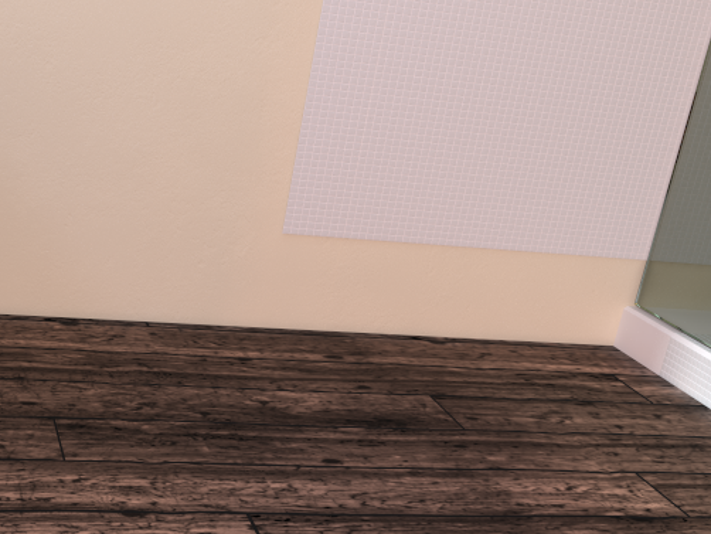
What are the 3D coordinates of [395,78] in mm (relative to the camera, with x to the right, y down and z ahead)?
(98, -470, 3191)

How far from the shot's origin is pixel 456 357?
10.9ft

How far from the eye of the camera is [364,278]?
3.35m

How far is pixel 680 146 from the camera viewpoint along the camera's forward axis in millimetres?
3502

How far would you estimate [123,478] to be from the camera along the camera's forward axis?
2256 millimetres

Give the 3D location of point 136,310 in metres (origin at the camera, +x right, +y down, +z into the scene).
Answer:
(-0.56, 0.11, 3.17)

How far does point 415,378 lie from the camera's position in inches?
122

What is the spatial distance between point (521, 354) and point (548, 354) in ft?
0.29

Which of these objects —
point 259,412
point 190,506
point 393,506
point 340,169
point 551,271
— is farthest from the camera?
point 551,271

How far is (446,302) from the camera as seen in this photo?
3.45 m

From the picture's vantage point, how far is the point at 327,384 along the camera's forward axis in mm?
2941

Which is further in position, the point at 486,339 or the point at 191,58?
the point at 486,339

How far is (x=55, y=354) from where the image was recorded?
2839 mm

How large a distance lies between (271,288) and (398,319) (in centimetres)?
38

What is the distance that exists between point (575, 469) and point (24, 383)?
1.18 metres

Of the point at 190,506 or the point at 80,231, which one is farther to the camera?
the point at 80,231

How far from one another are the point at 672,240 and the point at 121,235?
149 centimetres

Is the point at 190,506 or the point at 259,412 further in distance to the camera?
the point at 259,412

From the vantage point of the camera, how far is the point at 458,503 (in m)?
2.40

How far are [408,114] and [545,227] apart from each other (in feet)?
1.73

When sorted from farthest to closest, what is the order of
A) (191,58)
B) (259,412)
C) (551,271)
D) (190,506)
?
(551,271)
(191,58)
(259,412)
(190,506)

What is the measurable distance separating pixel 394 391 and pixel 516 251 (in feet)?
2.25

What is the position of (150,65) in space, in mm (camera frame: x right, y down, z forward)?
(-488, -479, 2989)
